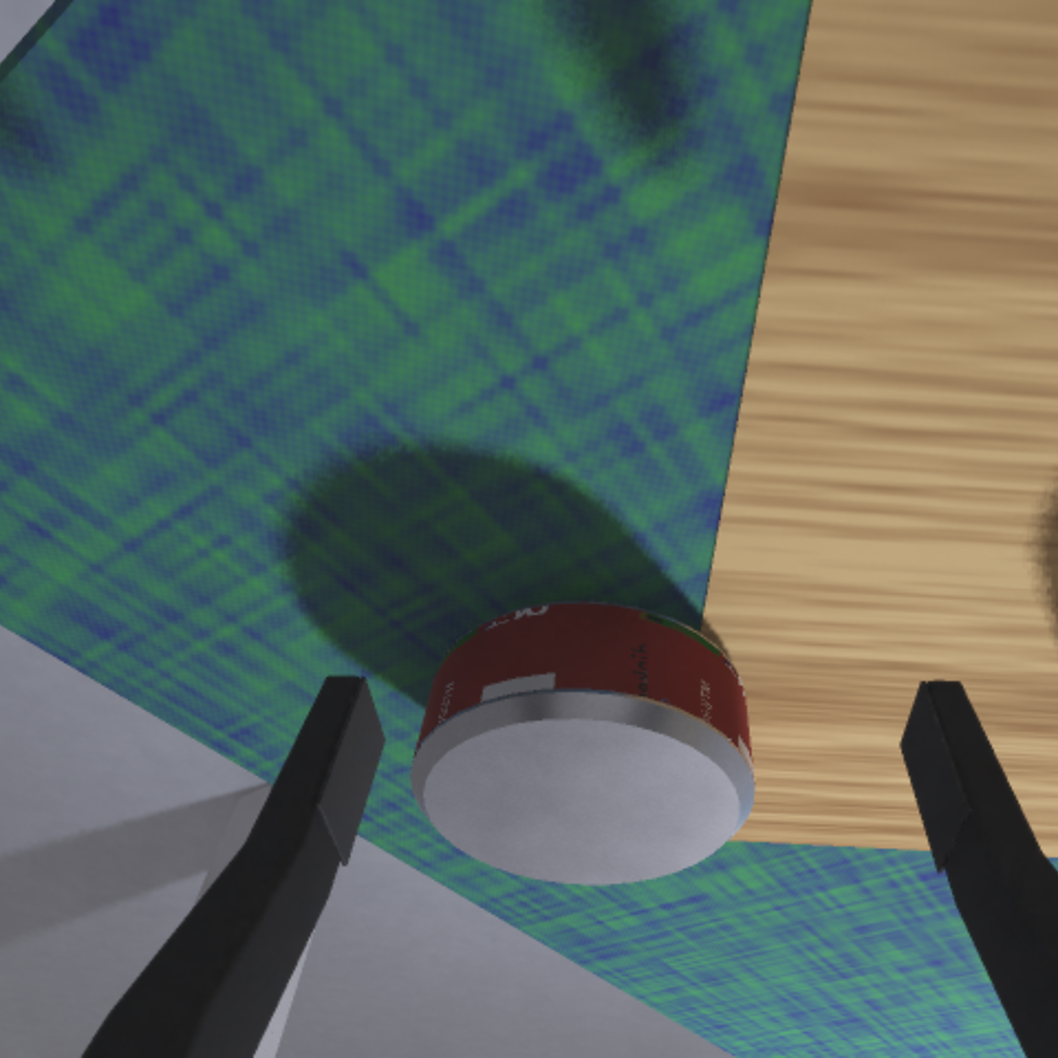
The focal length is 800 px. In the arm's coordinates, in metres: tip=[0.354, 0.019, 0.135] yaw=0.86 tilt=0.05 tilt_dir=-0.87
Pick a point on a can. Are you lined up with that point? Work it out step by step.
Can: at (585, 743)
Going straight down, the gripper lands at: (644, 498)
Offset right in the image ~ -0.012 m
Offset up in the image ~ -0.041 m
Image right, in the arm's axes = (cos(yaw), sin(yaw)) = (cos(0.86), sin(0.86)) = (0.652, 0.758)
Image up, in the arm's axes = (-sin(yaw), cos(yaw)) = (-0.758, 0.652)
Move = offset right * image right + offset up * image up = -0.012 * (0.652, 0.758) + (-0.041) * (-0.758, 0.652) = (0.023, -0.036) m
Target = tip + move = (0.354, 0.019) + (0.023, -0.036) = (0.377, -0.017) m
Length of the move = sqrt(0.023**2 + (-0.036)**2) = 0.043 m
Lined up (within 0.02 m)? 0.043 >= 0.02, so no
